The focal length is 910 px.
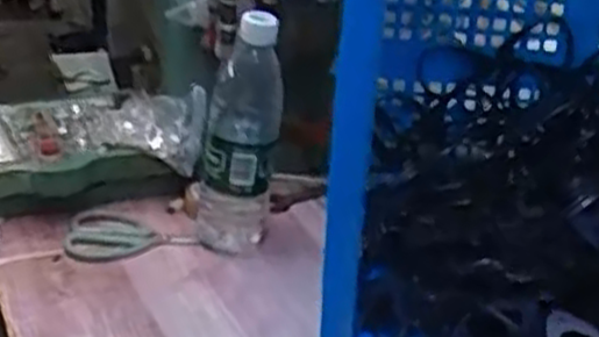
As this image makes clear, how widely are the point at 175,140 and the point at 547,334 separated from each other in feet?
1.438

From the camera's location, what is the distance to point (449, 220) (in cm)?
82.8

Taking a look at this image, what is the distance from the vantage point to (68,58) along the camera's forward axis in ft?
4.010

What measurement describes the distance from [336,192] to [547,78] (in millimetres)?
448

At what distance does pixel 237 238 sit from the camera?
2.889ft

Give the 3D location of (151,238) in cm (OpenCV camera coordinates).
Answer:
(-14.2, 6.8, 88.3)

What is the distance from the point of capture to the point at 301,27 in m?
0.902

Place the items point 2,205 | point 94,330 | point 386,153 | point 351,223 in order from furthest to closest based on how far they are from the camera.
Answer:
point 386,153
point 2,205
point 94,330
point 351,223

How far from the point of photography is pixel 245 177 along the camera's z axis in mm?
854

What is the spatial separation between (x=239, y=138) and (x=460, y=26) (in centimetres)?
24.2

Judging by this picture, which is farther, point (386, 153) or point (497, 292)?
point (386, 153)

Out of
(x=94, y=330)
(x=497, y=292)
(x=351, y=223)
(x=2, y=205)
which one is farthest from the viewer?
(x=2, y=205)

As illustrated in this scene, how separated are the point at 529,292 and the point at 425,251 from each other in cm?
14.8

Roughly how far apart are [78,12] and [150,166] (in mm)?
240

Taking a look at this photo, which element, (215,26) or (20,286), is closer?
(20,286)

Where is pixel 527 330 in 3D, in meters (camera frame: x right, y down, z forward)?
(0.165, 0.117, 0.645)

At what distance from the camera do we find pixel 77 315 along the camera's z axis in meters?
0.781

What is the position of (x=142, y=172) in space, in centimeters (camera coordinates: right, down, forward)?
(-15.6, 0.4, 91.8)

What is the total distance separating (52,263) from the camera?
2.761 ft

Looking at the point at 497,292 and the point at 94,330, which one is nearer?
the point at 497,292

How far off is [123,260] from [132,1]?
0.316 meters

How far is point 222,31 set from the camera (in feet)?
2.962

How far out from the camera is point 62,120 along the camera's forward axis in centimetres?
95.1
